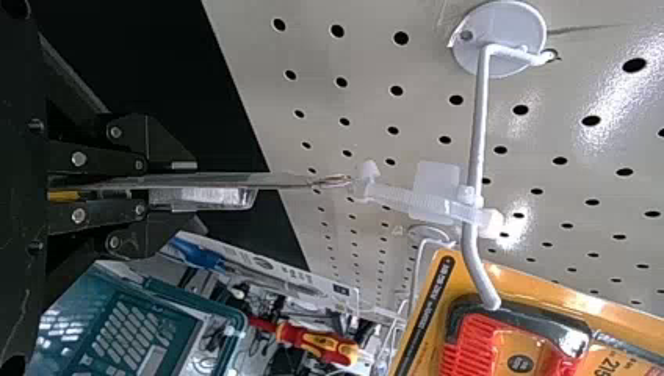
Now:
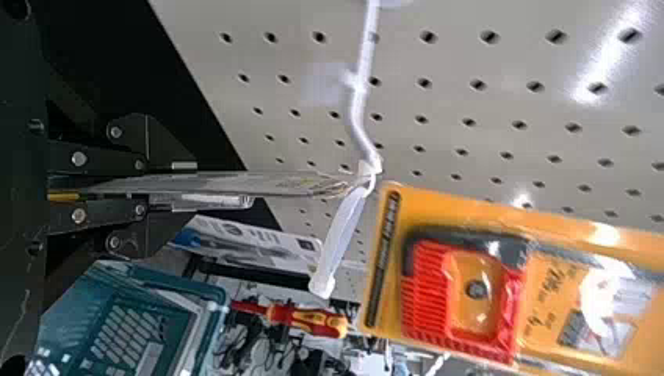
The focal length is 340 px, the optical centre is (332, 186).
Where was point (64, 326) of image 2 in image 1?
[66, 319]
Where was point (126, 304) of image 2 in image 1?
[130, 302]
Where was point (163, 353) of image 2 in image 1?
[166, 357]
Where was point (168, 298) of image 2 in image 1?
[177, 306]
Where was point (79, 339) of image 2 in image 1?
[80, 333]
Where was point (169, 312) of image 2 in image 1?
[175, 315]
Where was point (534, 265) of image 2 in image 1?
[590, 352]
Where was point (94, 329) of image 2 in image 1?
[97, 325]
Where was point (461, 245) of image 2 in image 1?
[517, 325]
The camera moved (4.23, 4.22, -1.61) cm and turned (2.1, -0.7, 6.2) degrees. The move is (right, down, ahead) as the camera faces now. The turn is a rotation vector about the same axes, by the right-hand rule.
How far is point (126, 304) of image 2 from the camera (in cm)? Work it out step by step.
In image 1: (130, 302)
Lens distortion: small
Without the rotation = (130, 302) rotated by (-2.1, 0.7, -6.2) degrees = (147, 336)
Shift in y = 336 - 304 = 32 px
Pixels from centre = 336 - 186 = 150 px
Depth = (focal length * move down - pixels from centre * move ahead) / shift = (340 * 4.22 - 150 * (-1.61)) / 32 = (1434.8 - (-241.5)) / 32 = 1676.3 / 32 = 52.4 cm
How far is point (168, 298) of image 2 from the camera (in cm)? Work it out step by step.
In image 1: (177, 306)
Lens distortion: small
Without the rotation = (177, 306) rotated by (-2.1, 0.7, -6.2) degrees = (194, 336)
Shift in y = 336 - 298 = 38 px
Pixels from centre = 336 - 186 = 150 px
Depth = (focal length * move down - pixels from centre * move ahead) / shift = (340 * 4.22 - 150 * (-1.61)) / 38 = (1434.8 - (-241.5)) / 38 = 1676.3 / 38 = 44.1 cm
